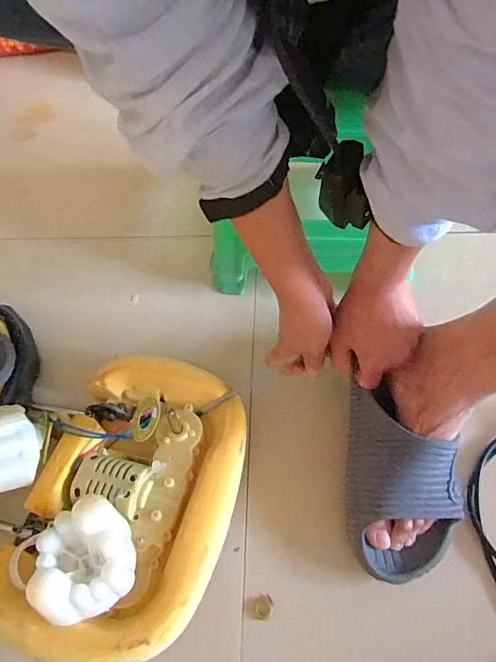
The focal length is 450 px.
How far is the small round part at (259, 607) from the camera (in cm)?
44.4
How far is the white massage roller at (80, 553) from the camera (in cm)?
38.5
